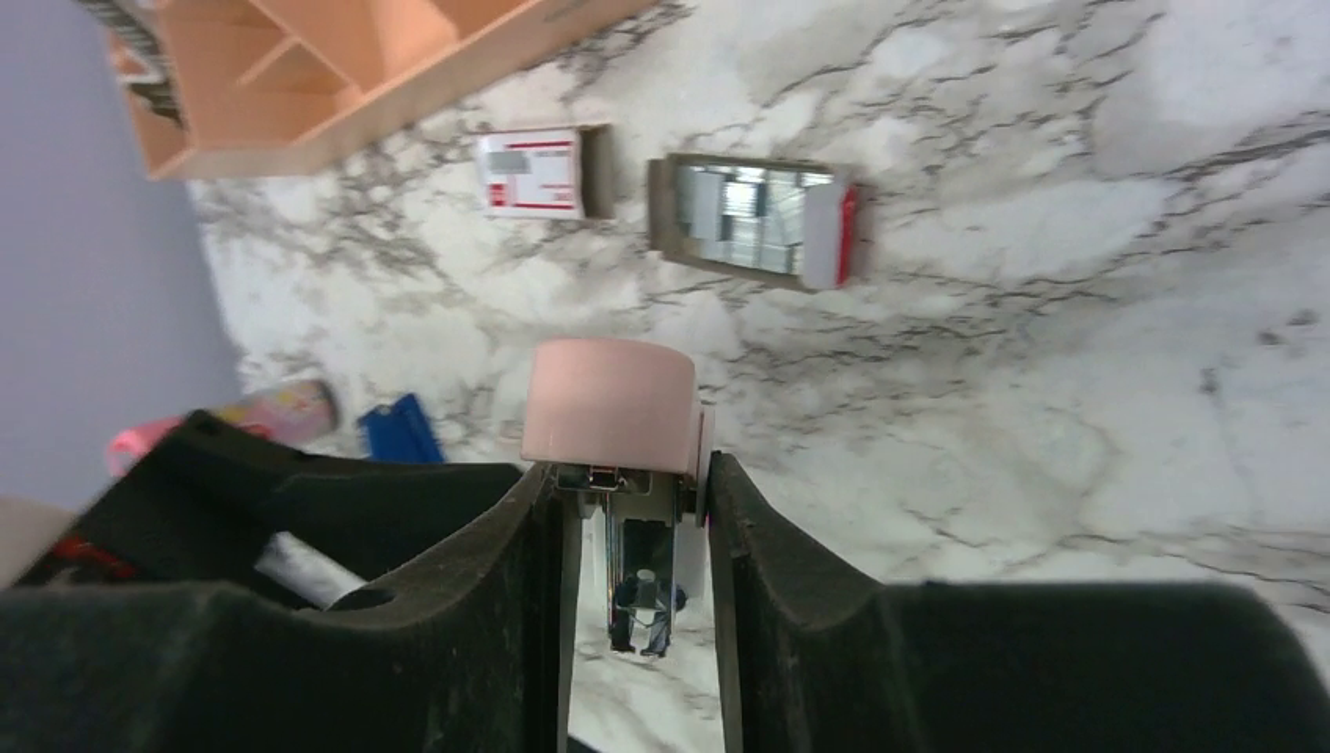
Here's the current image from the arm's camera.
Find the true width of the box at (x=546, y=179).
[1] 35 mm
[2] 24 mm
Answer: 1
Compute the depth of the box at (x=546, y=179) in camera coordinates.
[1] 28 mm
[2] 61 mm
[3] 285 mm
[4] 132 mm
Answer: 3
